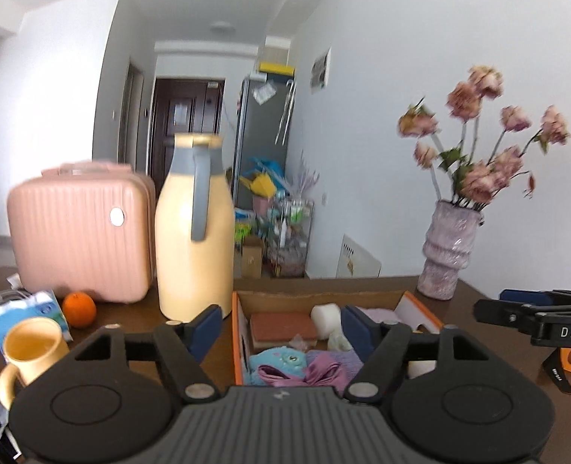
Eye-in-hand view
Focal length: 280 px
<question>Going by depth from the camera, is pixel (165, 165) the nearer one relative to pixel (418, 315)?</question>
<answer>no</answer>
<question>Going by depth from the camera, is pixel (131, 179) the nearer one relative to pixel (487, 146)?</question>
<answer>yes</answer>
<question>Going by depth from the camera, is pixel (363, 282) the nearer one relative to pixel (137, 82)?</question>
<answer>yes</answer>
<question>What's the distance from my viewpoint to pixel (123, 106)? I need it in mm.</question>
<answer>approximately 2812 mm</answer>
